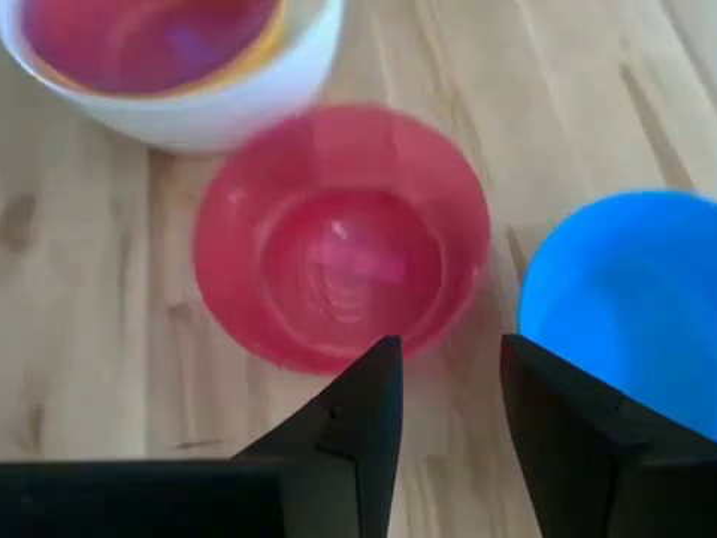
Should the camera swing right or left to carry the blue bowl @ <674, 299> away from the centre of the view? Left.
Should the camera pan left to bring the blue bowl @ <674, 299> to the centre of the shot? No.
